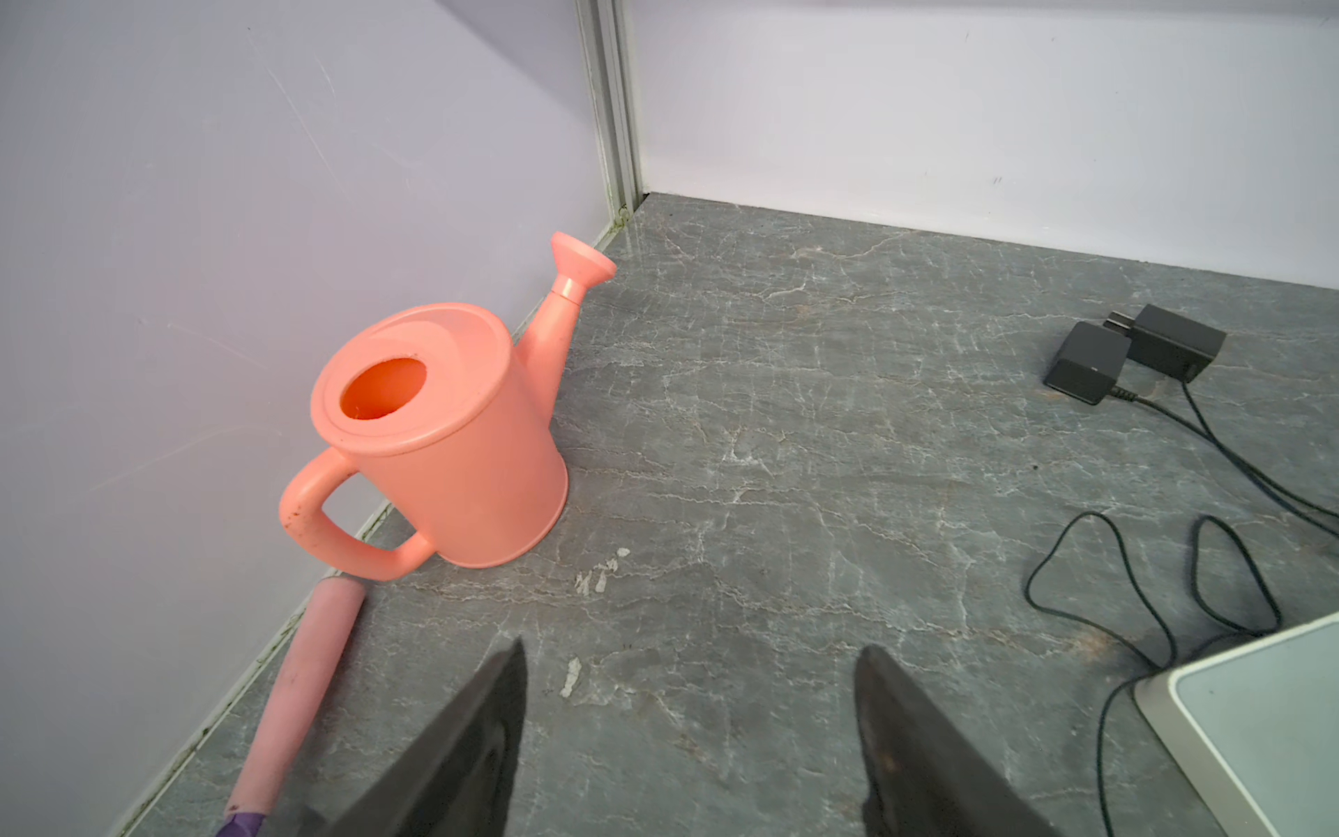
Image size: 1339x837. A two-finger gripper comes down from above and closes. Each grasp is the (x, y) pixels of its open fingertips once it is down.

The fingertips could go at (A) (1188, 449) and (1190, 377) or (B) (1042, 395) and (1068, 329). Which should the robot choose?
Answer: B

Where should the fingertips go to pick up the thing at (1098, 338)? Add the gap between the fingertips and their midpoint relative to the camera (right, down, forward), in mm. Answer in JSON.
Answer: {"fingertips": [[1024, 354], [1144, 393]], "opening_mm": 75, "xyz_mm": [297, -27, 346]}

